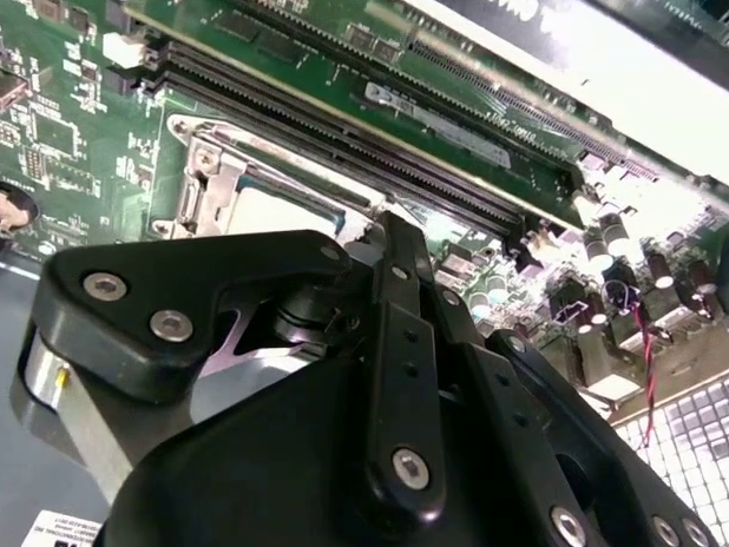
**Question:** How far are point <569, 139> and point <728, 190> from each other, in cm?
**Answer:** Best guess: 7.4 cm.

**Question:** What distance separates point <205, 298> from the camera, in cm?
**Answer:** Its depth is about 8.2 cm.

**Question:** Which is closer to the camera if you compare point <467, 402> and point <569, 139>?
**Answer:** That would be point <467, 402>.

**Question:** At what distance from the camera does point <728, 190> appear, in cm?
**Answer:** It's about 8.1 cm away.

